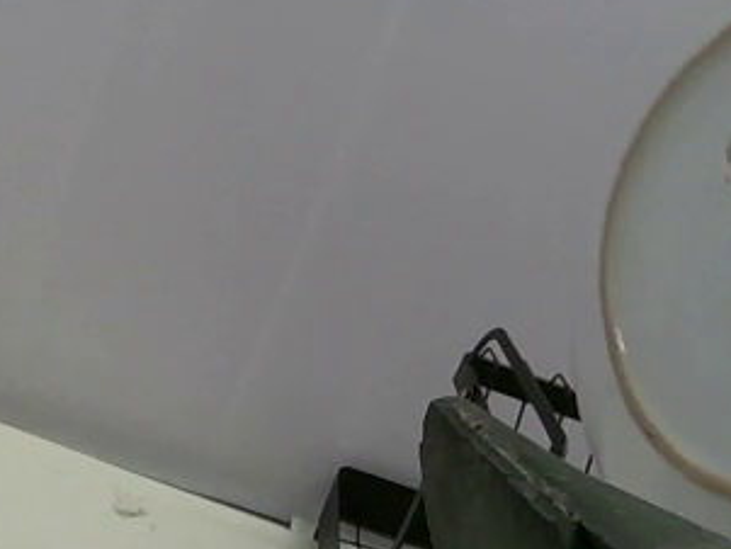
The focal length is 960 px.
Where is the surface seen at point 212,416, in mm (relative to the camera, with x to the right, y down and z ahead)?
(-128, 119, 787)

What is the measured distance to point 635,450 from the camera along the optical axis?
27.2 centimetres

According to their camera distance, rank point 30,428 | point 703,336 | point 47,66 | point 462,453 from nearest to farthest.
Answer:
point 462,453 < point 703,336 < point 47,66 < point 30,428

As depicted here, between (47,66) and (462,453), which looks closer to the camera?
(462,453)

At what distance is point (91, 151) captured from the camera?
2.331 ft

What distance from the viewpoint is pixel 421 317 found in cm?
77.7

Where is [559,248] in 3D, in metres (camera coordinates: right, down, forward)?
(0.145, -0.019, 0.768)

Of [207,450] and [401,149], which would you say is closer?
[401,149]

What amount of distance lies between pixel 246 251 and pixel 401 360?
0.155 m

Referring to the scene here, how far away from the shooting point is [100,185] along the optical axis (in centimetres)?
71.9

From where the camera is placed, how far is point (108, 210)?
72.5 centimetres

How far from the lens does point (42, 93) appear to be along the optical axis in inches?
27.30

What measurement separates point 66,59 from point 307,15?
0.180m

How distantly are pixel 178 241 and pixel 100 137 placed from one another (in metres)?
0.100

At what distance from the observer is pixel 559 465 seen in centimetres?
11.4

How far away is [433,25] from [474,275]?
19.3cm

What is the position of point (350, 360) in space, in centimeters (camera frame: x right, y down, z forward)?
(-1.3, 7.0, 78.3)

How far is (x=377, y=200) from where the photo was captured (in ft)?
2.440

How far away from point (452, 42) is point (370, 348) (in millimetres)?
244

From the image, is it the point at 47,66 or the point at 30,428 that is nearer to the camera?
the point at 47,66

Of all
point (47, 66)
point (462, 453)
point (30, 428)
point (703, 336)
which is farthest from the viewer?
point (30, 428)

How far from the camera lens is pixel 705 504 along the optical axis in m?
0.247

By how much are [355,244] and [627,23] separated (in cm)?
24.8
